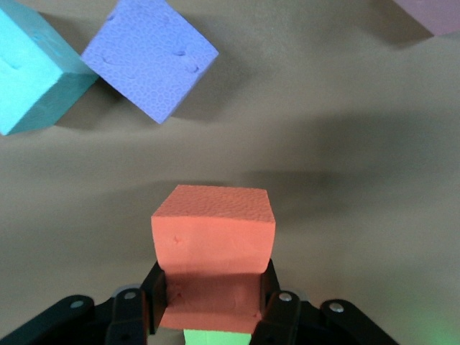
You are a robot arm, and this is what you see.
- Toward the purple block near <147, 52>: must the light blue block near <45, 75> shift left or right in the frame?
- right
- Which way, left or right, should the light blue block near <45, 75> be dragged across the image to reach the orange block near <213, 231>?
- right
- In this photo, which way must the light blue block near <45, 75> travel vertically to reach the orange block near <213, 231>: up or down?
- down
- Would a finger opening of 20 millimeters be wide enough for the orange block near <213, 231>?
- no
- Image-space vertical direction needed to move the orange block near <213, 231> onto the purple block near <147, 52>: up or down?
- up
